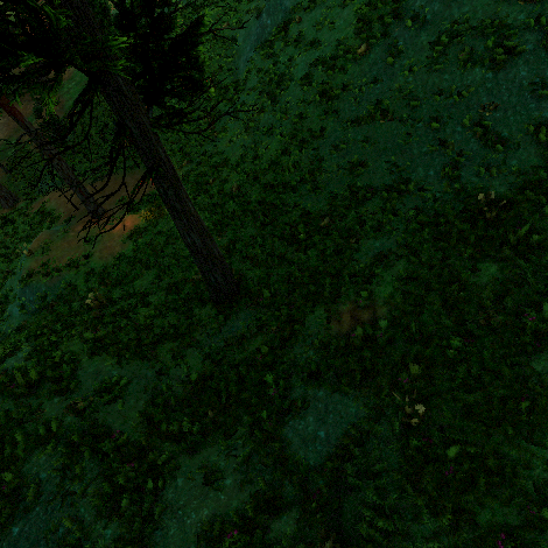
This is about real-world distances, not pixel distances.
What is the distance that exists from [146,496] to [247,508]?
6.40ft

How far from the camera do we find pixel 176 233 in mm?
16591

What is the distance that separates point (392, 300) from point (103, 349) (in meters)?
8.18

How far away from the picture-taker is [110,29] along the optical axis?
22488 millimetres

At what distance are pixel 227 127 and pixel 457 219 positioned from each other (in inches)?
553

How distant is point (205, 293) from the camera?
13.6 meters

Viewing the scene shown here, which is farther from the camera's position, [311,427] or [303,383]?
[303,383]

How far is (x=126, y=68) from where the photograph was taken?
1026cm

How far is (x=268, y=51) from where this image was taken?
65.9ft

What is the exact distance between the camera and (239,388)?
368 inches

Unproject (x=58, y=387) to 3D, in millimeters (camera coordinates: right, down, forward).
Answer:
(-5400, 2870, 9319)

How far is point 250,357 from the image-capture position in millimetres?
10286

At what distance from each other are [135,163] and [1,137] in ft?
63.6

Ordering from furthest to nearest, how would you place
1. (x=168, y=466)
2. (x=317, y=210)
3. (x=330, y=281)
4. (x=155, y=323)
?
1. (x=317, y=210)
2. (x=155, y=323)
3. (x=330, y=281)
4. (x=168, y=466)

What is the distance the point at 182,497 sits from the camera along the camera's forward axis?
268 inches

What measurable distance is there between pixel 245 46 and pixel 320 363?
21239 millimetres

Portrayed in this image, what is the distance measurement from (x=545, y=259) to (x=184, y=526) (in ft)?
29.1

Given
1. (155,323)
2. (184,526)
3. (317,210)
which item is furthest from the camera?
(317,210)

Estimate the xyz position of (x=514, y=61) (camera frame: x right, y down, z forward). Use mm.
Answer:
(6631, -5840, 10393)

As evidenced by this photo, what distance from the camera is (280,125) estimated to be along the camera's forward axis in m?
16.8

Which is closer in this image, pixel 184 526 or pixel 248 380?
pixel 184 526

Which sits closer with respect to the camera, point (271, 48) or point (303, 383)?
point (303, 383)

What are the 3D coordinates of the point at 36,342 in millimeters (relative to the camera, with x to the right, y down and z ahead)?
(-7456, 2164, 11703)
